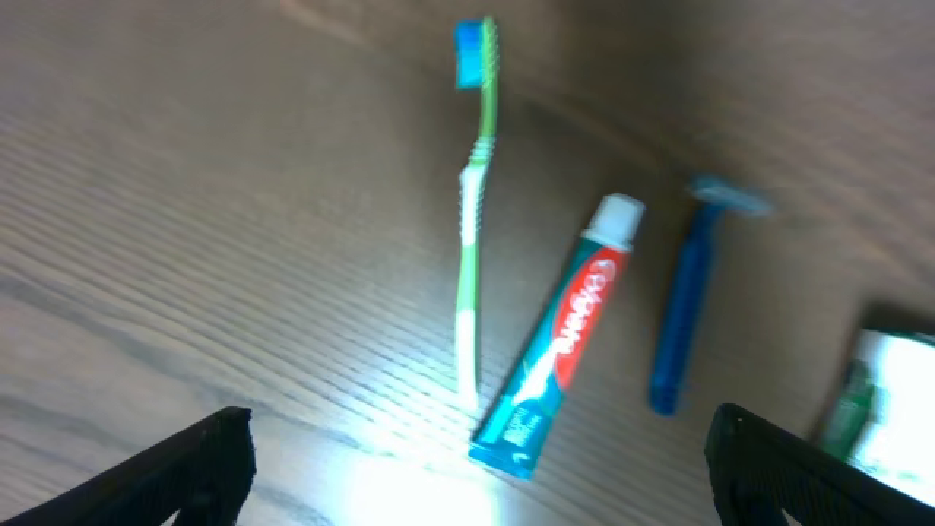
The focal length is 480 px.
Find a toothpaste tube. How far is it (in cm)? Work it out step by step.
Location: (507, 444)
Edge pixels: (498, 468), (621, 194)
Size in pixels = √((621 - 498)² + (468 - 194)²) = 300 px
Actual size ≈ 14.4 cm
Depth = focal length × actual size / size in pixels = 480 × 14.4 / 300 = 23.0 cm
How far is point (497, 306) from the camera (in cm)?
23.7
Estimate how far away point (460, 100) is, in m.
0.232
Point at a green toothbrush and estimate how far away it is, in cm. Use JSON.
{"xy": [475, 34], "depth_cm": 22.5}
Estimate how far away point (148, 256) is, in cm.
24.2
